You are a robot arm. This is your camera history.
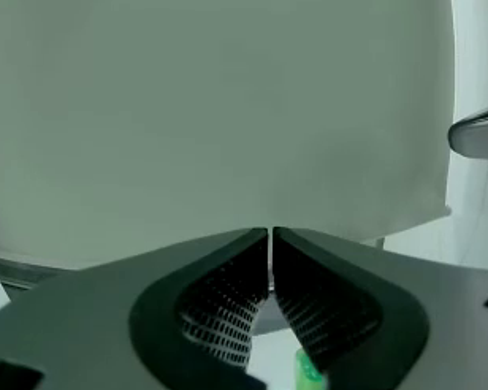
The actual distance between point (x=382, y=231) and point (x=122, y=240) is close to 37.0 cm.
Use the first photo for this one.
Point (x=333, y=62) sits 22.7 cm from the camera.
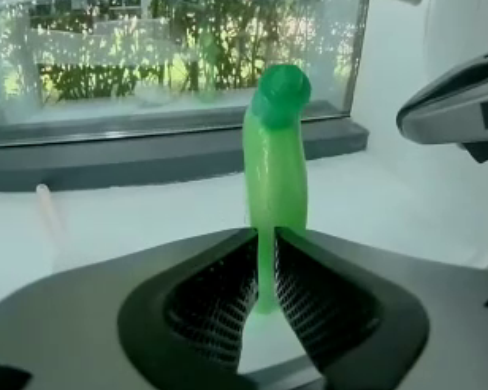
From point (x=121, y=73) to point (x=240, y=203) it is 35.8 cm.
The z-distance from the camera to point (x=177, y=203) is 37.9 cm.
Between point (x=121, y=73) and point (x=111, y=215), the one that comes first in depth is point (x=111, y=215).
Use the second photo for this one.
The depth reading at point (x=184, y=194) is 39.3 cm.
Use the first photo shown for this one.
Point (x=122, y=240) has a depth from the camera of 31.2 cm.
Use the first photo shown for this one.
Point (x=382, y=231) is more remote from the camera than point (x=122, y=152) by 9.5 cm.
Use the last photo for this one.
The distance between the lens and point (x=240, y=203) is 38.4 cm.
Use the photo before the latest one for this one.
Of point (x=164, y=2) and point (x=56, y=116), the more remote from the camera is point (x=56, y=116).
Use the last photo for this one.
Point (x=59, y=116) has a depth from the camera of 44.1 cm.
